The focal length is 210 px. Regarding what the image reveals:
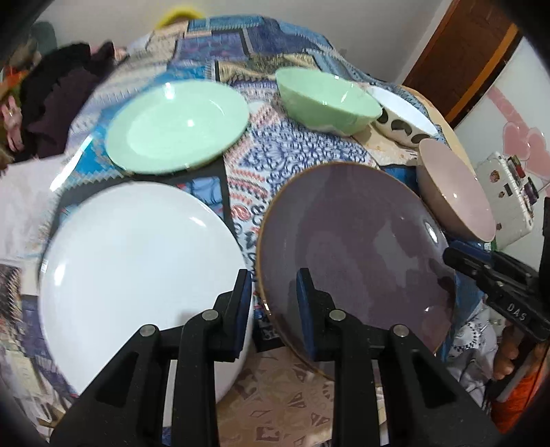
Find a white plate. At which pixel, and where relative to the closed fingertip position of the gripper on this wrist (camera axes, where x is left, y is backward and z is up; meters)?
(138, 275), offset (0.099, 0.004, -0.004)

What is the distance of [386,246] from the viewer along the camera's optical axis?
15.2 centimetres

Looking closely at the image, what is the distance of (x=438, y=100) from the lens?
4.009 feet

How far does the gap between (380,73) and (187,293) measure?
232.3 centimetres

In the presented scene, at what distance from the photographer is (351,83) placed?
24.5 cm

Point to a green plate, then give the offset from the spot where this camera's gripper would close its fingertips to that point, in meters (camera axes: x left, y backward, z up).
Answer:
[175,127], offset (0.116, -0.078, 0.145)

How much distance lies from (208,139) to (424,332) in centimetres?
26.4

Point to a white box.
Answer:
[505,196]

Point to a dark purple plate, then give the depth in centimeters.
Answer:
(361, 248), 14.7 centimeters

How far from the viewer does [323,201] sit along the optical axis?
0.156 m

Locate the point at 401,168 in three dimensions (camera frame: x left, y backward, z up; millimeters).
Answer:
(-150, -215, 65)

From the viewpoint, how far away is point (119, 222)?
137 millimetres

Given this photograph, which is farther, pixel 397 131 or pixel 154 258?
pixel 397 131

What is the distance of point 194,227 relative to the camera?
14.6 centimetres

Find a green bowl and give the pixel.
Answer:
(327, 100)

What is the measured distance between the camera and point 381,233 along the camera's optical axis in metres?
0.157

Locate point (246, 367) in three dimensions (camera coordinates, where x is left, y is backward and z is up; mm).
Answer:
(18, -110, -91)

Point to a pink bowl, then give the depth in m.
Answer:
[454, 193], 0.217 m

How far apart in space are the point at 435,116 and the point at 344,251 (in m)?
0.397

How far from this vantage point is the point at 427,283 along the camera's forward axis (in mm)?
138

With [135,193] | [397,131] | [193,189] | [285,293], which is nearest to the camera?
[285,293]

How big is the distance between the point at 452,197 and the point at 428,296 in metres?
0.177

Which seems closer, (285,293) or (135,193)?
(285,293)
